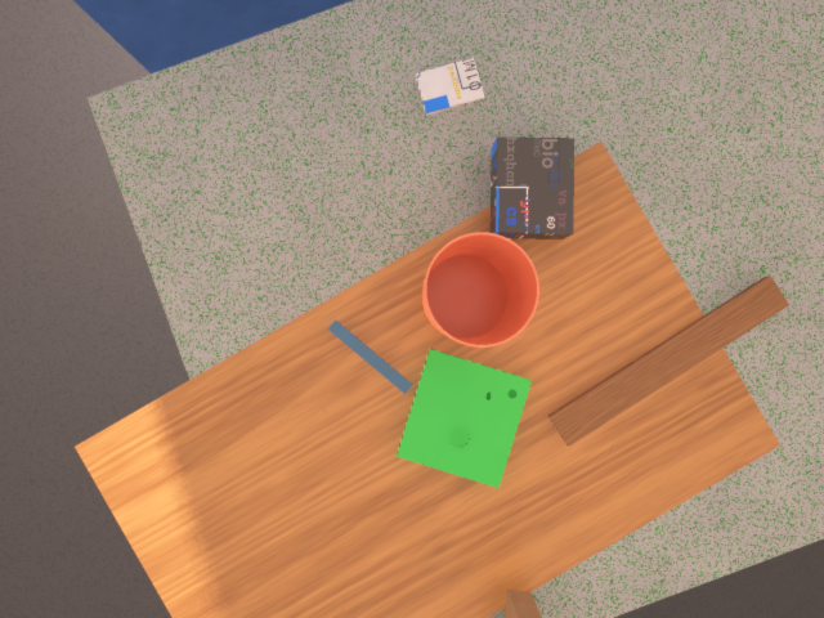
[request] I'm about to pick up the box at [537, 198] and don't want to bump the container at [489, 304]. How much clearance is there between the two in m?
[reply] 0.016 metres
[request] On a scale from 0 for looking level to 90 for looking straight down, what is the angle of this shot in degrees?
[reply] 89 deg
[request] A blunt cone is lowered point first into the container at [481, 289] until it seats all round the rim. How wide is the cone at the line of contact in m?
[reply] 0.073 metres
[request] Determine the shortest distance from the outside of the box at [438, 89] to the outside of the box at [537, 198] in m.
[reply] 0.043 metres
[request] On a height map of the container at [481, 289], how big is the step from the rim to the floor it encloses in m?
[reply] 0.112 metres
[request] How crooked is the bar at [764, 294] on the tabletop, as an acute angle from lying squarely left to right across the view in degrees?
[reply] 32 deg
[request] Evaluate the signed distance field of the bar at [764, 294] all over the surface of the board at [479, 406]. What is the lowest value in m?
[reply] 0.024 metres
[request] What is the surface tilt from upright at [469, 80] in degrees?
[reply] 90 deg
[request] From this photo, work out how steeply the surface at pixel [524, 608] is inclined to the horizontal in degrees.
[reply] 90 deg
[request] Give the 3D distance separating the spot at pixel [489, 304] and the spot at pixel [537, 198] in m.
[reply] 0.096 metres
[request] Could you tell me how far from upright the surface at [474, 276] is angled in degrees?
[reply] 90 deg
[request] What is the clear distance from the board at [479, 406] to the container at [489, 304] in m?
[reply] 0.014 metres
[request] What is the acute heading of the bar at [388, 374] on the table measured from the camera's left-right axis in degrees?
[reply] 40 deg
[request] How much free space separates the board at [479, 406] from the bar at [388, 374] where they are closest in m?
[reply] 0.005 metres
